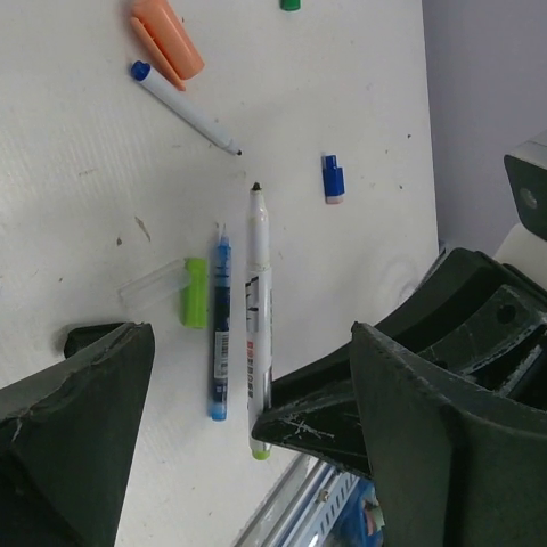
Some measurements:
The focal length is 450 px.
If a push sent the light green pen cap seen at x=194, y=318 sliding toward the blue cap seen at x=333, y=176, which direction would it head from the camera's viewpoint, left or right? right
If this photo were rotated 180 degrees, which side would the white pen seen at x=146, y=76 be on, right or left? right
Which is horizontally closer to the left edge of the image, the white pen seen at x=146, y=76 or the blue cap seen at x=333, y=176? the white pen
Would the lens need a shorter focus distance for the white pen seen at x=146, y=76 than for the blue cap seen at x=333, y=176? yes
